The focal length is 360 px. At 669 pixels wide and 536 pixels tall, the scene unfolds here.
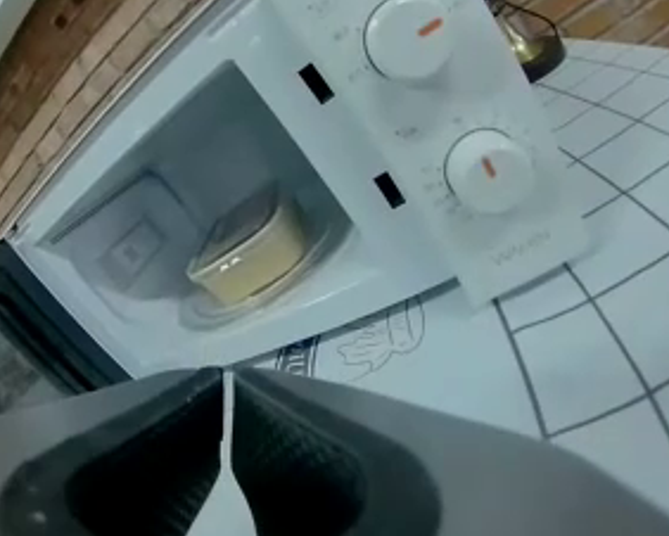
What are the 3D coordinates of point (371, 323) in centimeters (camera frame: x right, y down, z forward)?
(3.0, 4.5, 30.5)

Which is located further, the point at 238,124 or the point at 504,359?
the point at 238,124

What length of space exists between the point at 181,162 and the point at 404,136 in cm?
43.0

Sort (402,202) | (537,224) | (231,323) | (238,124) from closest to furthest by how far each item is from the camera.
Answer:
(537,224), (402,202), (231,323), (238,124)

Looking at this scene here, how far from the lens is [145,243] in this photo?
0.462 m

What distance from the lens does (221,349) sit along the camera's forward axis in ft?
1.062

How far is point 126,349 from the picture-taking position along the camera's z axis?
343 millimetres

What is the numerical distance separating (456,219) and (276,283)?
174mm

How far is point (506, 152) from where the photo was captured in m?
0.164

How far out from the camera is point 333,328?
32.6 centimetres

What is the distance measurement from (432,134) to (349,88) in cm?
4.7

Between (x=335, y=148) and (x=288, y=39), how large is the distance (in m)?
0.070

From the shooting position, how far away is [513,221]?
7.92 inches

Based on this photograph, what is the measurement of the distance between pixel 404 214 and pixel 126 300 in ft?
1.121

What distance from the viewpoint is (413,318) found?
282 mm

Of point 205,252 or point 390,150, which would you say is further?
point 205,252

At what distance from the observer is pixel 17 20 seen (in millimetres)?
433

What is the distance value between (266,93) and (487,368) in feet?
0.680

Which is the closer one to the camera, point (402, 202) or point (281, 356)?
point (402, 202)

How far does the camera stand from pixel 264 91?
19.3 centimetres

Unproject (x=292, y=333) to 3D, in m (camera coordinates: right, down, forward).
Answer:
(-0.033, 0.055, 0.305)

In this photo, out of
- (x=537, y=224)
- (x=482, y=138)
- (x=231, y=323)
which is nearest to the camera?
(x=482, y=138)

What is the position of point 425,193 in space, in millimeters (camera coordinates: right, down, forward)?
(49, -38, 194)
